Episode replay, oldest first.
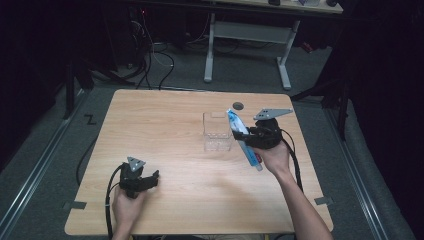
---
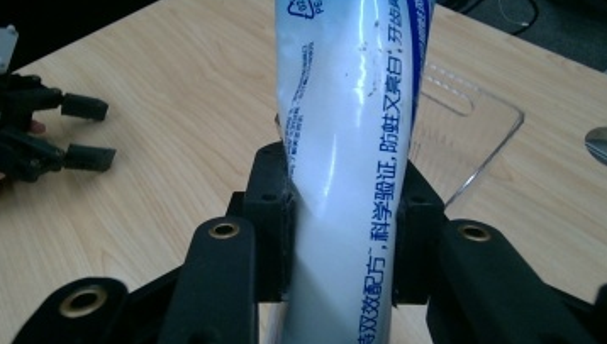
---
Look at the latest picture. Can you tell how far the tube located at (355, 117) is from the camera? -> 71 millimetres
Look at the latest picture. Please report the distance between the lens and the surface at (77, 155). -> 315 millimetres
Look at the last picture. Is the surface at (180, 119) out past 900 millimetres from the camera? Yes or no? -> No
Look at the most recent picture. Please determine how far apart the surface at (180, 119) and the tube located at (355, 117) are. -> 338 millimetres
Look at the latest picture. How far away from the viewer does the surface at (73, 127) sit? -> 386 millimetres
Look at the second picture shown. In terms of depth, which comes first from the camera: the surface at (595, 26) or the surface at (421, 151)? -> The surface at (421, 151)
